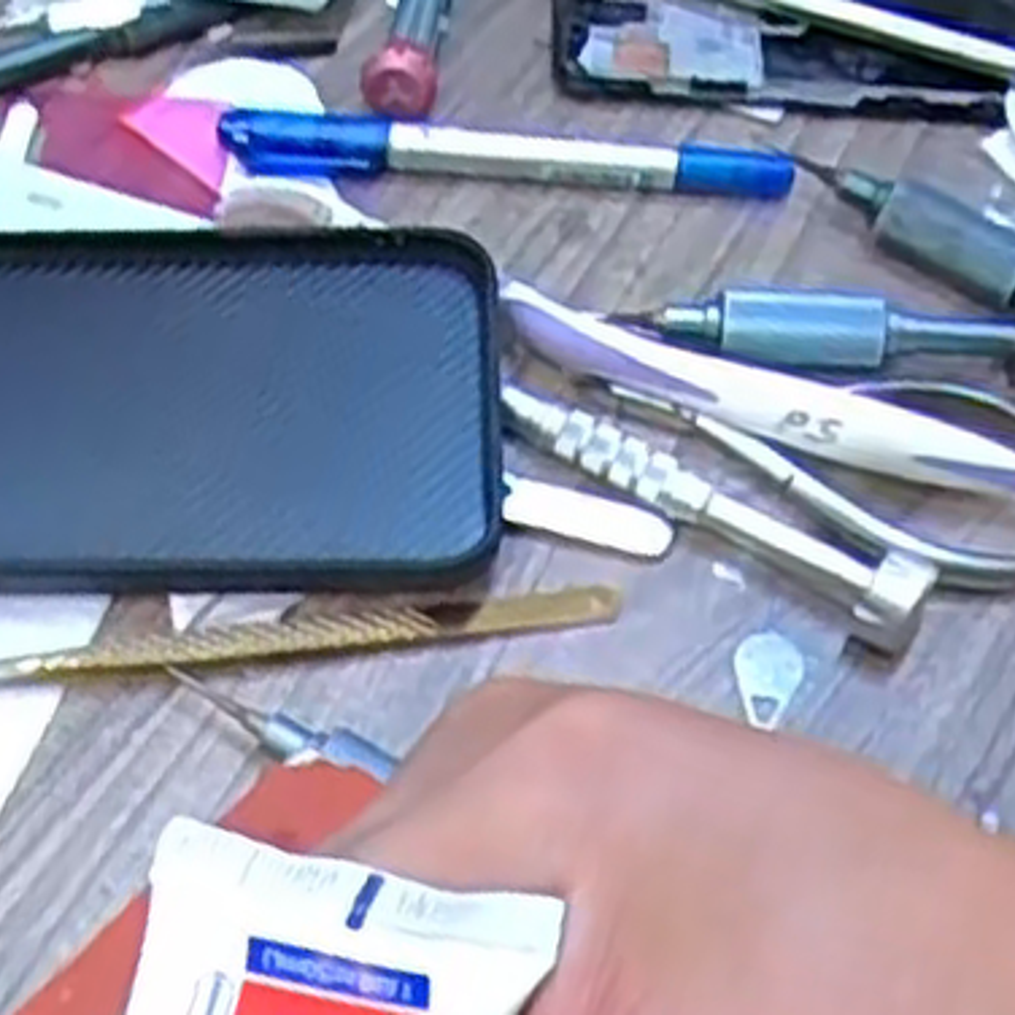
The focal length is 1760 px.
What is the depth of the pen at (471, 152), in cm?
40.8
